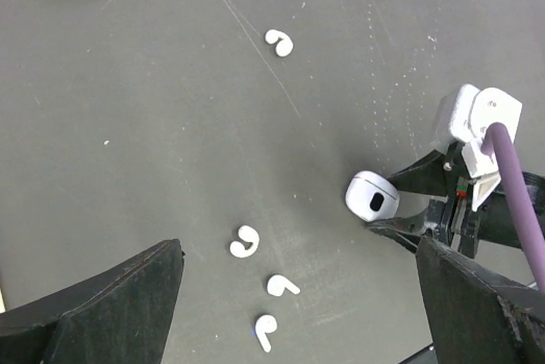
What lateral correction lines the TCP up with the white earbud located at (265,325)? In centimetres, please.
2.7 to the left
What's the remaining forward stroke to the white earbud located at (265,325)? In centimetres, please. Number only.
5.9
